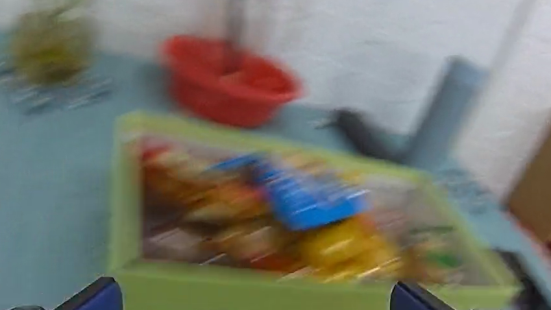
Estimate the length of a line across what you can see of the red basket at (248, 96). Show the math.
Actual size ≈ 15.1 cm
Opposite edges: (164, 60), (281, 105)
Size in pixels = √((281 - 164)² + (105 - 60)²) = 125 px
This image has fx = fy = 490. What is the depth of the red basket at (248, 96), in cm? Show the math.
Distance = focal length · actual size / size in pixels = 490 · 15.1 / 125 = 59.2 cm
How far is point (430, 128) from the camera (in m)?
0.660
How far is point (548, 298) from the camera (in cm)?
50.9
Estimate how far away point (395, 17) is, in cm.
72.5
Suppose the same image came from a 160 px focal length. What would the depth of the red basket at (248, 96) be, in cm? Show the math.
Distance = focal length · actual size / size in pixels = 160 · 15.1 / 125 = 19.3 cm
